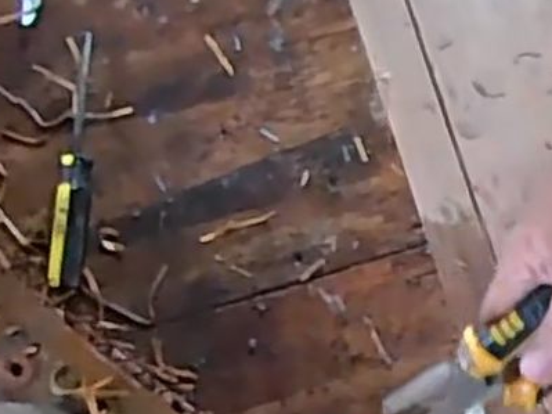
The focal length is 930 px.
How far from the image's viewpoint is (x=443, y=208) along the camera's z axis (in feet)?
4.24

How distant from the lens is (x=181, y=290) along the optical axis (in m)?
0.59

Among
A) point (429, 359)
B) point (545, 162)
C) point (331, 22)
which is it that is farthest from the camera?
point (545, 162)

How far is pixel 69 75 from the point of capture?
0.64m

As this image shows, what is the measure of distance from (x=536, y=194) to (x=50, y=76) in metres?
0.82

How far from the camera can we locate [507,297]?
0.48 m

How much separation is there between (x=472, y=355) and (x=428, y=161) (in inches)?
33.79

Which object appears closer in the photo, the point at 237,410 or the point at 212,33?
the point at 237,410

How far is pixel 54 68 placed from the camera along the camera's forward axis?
64.4 cm

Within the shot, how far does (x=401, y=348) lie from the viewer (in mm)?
562

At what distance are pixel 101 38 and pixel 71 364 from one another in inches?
8.81

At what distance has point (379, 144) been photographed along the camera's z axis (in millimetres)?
596

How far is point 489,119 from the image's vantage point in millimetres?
1313

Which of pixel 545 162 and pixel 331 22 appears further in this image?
pixel 545 162

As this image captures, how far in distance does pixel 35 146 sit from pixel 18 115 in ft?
0.08

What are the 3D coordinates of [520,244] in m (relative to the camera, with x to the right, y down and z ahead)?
(0.122, 0.019, 0.455)

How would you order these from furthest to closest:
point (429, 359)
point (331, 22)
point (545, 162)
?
point (545, 162), point (331, 22), point (429, 359)

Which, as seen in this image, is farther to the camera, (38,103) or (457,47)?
(457,47)

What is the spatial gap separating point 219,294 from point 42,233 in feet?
0.41

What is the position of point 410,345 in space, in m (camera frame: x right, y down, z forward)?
(0.081, 0.083, 0.560)

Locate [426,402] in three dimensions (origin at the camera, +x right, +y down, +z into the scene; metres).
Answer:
(0.079, 0.102, 0.488)

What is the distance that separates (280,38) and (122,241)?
0.17 metres

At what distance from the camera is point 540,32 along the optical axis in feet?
4.31
